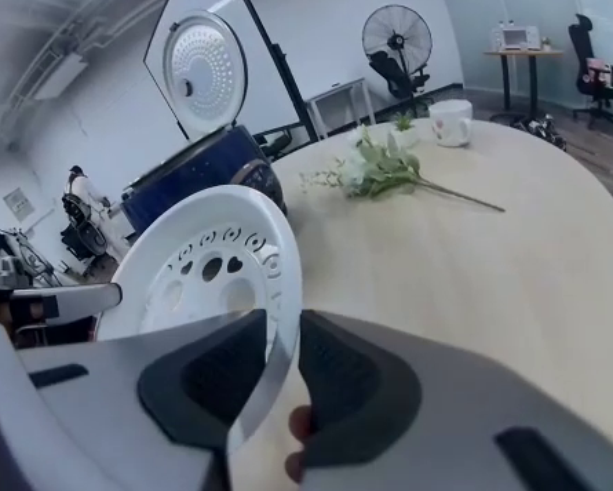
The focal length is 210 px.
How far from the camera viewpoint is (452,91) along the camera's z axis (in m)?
2.701

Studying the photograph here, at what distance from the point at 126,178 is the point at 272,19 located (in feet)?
11.167

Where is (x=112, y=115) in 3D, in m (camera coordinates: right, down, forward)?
(-2.966, -1.892, 1.983)

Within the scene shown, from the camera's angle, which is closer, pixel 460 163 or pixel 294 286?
pixel 294 286

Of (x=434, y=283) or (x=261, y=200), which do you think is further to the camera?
(x=434, y=283)

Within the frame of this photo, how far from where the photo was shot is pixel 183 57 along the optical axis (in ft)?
0.959

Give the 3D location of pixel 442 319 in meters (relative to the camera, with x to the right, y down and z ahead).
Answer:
(0.142, 0.080, 0.199)

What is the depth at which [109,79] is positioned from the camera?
5.406 ft

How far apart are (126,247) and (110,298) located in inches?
120.97

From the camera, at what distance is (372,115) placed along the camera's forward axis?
2.516m

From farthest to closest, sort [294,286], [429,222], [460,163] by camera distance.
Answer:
[460,163] > [429,222] > [294,286]

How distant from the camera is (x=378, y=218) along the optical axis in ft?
1.123

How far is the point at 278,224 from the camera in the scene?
125 millimetres

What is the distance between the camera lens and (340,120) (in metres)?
2.916

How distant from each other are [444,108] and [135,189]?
0.616 meters

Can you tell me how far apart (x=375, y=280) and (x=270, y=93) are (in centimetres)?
81.8

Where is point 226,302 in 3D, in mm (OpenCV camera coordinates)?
(-58, 44, 147)

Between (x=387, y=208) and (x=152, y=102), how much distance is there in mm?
3519

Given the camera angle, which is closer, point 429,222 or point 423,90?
point 429,222

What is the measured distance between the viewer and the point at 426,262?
0.826 feet

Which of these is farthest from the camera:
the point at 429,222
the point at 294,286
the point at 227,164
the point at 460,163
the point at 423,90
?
the point at 423,90

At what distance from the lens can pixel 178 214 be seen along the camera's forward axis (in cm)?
15.7

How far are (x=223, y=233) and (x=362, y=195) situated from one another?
1.046 ft
